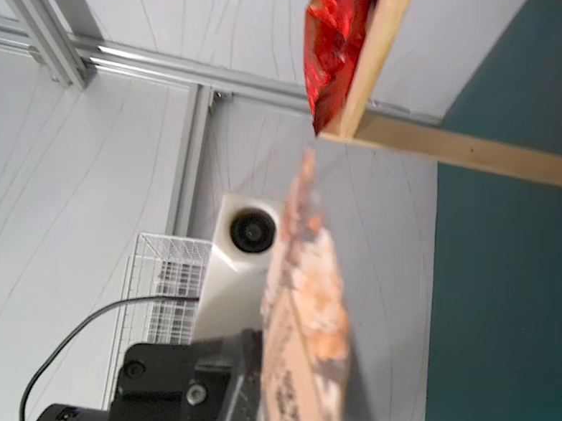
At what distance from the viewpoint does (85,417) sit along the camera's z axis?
0.837ft

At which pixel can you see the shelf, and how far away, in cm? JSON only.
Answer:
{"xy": [464, 154], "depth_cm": 33.0}

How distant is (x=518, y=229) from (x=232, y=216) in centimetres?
34.3

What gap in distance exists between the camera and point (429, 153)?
0.329 meters

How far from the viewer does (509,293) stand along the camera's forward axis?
44.6 cm

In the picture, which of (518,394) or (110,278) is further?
(110,278)

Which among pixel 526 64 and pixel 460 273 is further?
pixel 460 273

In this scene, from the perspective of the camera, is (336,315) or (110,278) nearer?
(336,315)

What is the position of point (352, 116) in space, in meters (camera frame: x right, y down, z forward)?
(0.046, -0.052, 0.300)

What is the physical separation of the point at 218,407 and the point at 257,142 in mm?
685

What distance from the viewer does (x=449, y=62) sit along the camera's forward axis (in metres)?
0.694

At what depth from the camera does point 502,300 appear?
45.9cm

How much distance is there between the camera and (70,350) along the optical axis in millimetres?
722

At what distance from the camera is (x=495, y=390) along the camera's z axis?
436mm

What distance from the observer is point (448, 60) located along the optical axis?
695mm

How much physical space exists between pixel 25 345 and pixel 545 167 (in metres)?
0.704

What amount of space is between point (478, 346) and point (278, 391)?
45.1 cm

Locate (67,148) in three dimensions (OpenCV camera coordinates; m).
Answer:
(-0.302, -0.077, 0.822)

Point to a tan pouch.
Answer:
[308,348]
